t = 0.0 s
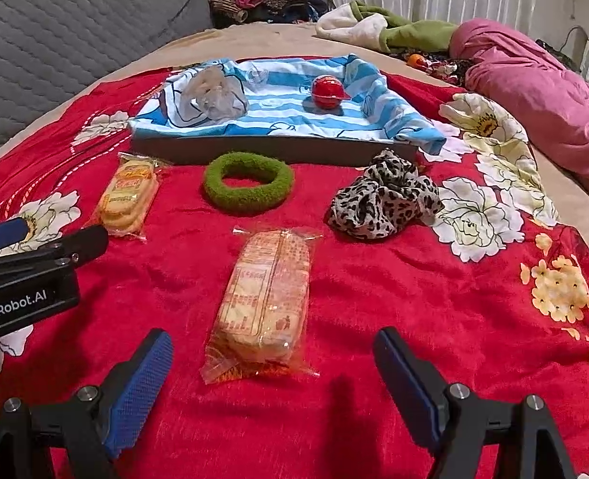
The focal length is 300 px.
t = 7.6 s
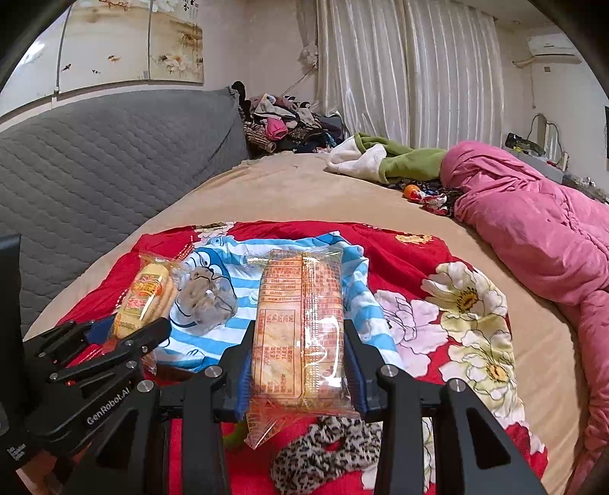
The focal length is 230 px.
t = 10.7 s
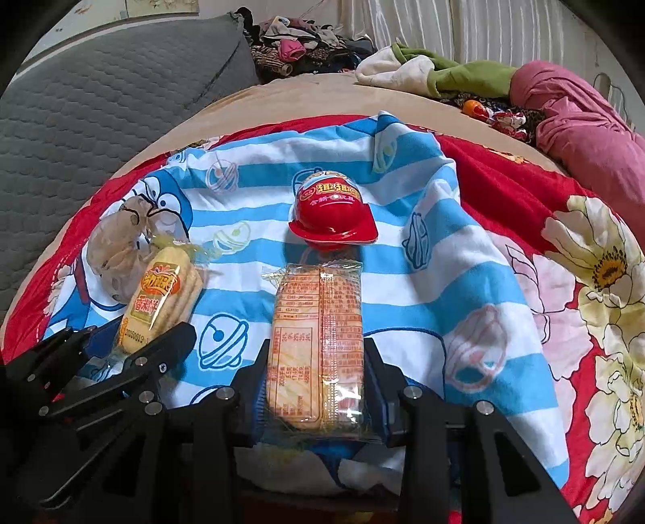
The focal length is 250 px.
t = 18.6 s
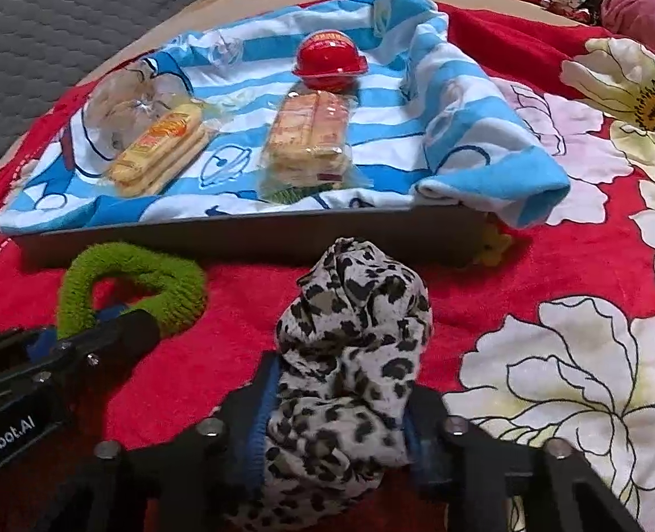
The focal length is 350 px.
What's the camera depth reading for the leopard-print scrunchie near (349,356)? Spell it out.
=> Nine centimetres.
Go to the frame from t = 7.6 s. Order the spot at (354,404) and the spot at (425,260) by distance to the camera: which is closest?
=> The spot at (354,404).
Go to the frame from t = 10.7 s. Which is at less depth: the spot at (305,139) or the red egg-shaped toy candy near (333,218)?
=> The red egg-shaped toy candy near (333,218).
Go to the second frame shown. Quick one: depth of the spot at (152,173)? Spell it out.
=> Seventy-seven centimetres.
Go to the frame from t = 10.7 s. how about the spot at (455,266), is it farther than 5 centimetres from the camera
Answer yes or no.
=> Yes.
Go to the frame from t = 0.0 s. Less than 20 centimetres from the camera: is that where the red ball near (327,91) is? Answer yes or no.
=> No.
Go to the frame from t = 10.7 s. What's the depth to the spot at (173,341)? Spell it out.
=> Twelve centimetres.
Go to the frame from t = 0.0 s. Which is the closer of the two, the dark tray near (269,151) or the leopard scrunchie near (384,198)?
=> The leopard scrunchie.
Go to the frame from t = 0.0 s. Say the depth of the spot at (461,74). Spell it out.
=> Sixty-one centimetres.
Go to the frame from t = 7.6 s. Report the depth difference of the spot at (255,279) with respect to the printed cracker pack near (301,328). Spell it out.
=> Thirty-one centimetres.
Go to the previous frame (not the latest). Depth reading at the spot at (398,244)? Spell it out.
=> Seventeen centimetres.
